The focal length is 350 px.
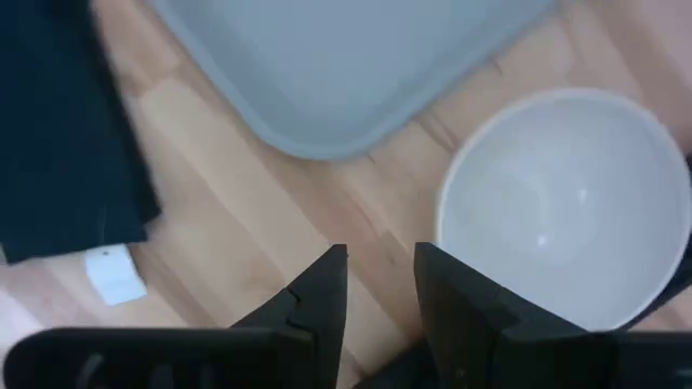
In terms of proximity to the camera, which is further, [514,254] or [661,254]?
[514,254]

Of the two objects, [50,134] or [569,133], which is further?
[50,134]

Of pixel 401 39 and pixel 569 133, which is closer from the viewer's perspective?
pixel 569 133

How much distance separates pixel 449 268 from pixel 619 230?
210 mm

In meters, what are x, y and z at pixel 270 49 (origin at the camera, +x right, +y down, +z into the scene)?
(-0.054, -0.105, 0.249)

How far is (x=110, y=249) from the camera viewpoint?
265mm

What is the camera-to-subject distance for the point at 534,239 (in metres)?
0.263

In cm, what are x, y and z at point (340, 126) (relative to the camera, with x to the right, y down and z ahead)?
(-0.5, -5.0, 25.2)

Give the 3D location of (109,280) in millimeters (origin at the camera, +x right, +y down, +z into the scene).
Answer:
(-184, 64, 268)

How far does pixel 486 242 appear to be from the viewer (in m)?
0.254

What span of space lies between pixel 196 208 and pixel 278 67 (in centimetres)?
12.1

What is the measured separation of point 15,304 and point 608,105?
0.434 m

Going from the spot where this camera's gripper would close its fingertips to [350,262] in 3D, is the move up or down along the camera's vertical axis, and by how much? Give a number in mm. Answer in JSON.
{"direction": "down", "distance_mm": 32}

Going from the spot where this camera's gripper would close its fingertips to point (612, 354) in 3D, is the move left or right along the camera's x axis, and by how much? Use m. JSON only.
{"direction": "right", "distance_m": 0.017}

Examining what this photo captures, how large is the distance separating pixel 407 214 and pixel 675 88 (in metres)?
0.223

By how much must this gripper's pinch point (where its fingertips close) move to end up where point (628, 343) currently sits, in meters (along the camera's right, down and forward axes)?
(0.018, -0.004, -0.074)

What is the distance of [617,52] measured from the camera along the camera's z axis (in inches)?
10.14

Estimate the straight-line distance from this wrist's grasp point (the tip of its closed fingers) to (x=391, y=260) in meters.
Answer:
0.169

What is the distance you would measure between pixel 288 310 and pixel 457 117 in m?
0.233

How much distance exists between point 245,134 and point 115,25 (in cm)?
11.9

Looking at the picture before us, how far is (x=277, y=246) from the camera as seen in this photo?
27.0 centimetres

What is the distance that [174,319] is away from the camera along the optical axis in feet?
0.904

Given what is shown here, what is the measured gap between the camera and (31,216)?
0.250 metres

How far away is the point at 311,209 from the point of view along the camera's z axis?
26.7 centimetres

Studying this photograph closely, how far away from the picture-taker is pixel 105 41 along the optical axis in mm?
248
